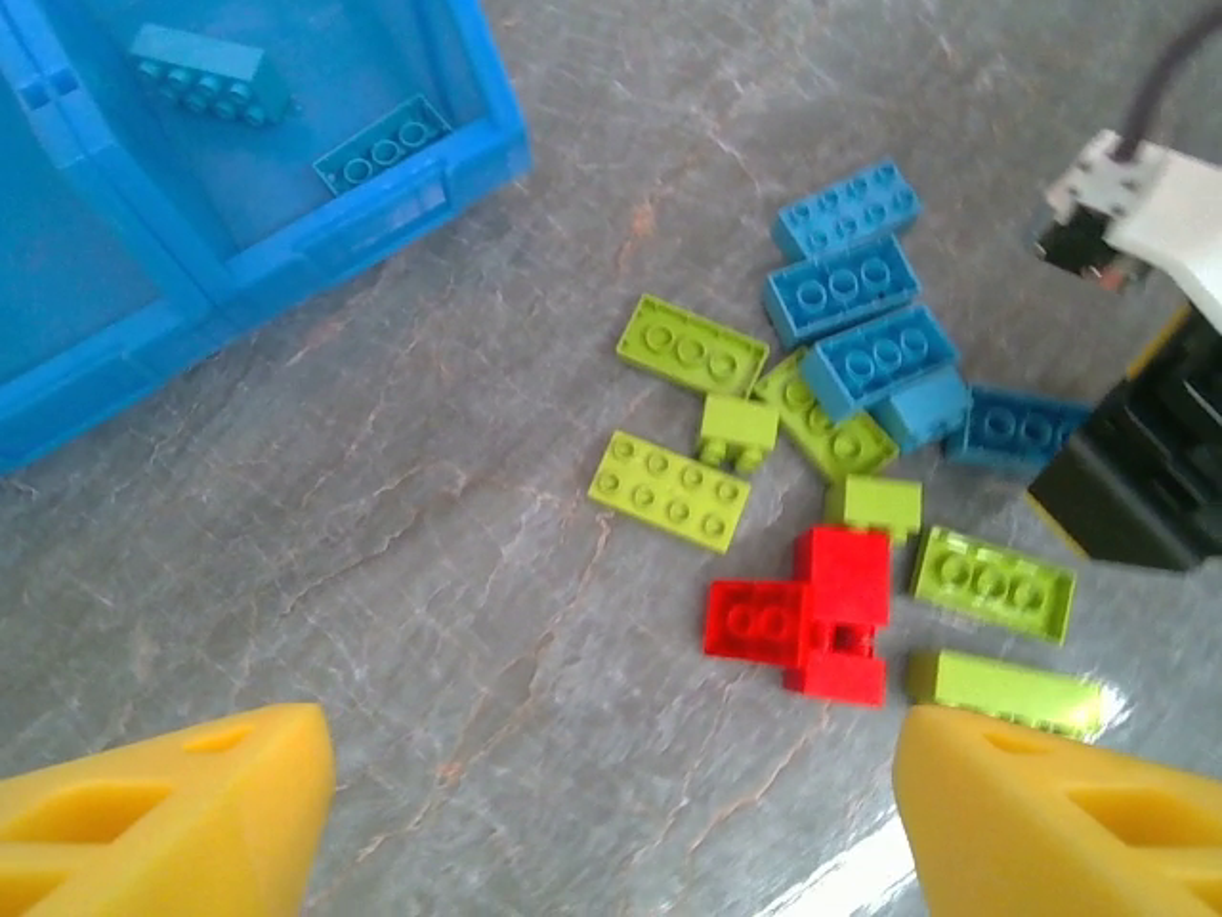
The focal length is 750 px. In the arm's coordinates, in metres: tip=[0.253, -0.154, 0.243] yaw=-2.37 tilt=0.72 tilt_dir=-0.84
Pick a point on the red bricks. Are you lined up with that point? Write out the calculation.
Red bricks: pixel (812, 612)
Going straight down, the gripper lands at: (599, 688)
Gap right in the image ≈ 0.084 m
Gap up in the image ≈ 0.029 m
Image right, in the arm's axes = (cos(yaw), sin(yaw)) = (cos(-2.37), sin(-2.37)) = (-0.717, -0.697)
Image up, in the arm's axes = (-sin(yaw), cos(yaw)) = (0.697, -0.717)
Move = gap right × image right + gap up × image up = 0.084 × (-0.717, -0.697) + 0.029 × (0.697, -0.717) = (-0.040, -0.079) m
Goal = tip + move = (0.253, -0.154) + (-0.040, -0.079) = (0.213, -0.233) m
Length of the move = √((-0.040)² + (-0.079)²) = 0.089 m
Lined up (within 0.02 m)? 0.089 ≥ 0.02, so no
